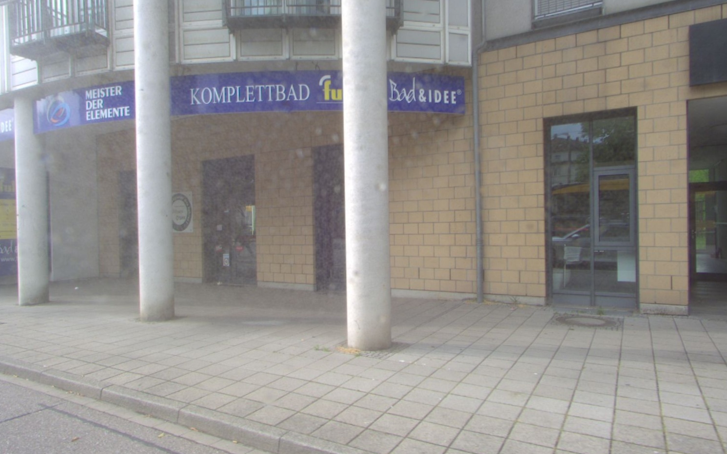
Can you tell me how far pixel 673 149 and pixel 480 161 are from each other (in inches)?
108

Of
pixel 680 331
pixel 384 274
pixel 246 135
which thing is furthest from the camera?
pixel 246 135

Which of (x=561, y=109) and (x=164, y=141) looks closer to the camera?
(x=164, y=141)

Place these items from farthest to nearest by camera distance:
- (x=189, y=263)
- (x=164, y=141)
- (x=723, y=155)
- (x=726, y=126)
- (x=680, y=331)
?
(x=723, y=155) → (x=189, y=263) → (x=726, y=126) → (x=164, y=141) → (x=680, y=331)

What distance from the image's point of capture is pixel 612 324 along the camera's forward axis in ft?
21.4

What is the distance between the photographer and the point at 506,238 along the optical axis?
8.23 meters

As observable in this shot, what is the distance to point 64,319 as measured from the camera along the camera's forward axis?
7.23 meters

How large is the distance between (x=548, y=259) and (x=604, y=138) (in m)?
3.42

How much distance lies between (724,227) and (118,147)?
18150mm

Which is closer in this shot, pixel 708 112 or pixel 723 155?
pixel 708 112

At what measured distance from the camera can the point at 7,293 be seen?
10533mm

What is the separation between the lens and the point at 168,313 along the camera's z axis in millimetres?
7162

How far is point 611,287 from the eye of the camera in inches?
371

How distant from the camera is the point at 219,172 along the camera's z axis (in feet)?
45.9

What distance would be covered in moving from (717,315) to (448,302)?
3.84 meters

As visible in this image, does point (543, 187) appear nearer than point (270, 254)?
Yes

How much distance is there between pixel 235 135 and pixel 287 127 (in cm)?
157

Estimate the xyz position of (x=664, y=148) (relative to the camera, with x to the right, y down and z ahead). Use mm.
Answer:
(4345, -1093, 7145)

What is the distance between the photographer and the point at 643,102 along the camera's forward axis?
724cm

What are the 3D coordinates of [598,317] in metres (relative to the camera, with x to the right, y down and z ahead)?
(3.42, 1.28, 7.17)

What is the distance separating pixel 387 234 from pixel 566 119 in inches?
175

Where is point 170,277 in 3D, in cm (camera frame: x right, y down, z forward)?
(-296, 75, 723)

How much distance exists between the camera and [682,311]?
703 cm
